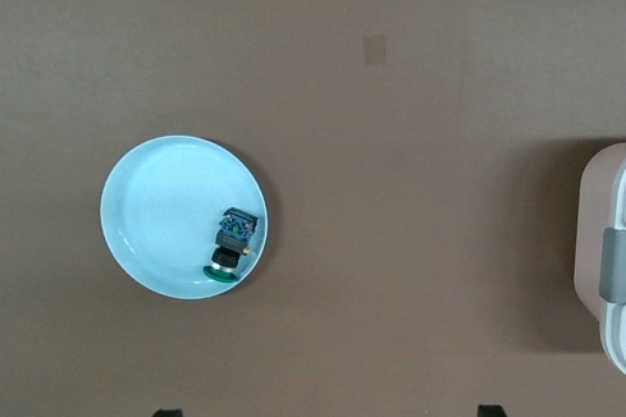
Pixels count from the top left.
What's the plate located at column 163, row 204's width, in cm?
18.7 cm

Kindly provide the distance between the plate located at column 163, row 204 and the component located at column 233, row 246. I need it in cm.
9.8 cm

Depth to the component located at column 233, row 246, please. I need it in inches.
21.3 in

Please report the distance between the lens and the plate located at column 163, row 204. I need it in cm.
55.8 cm

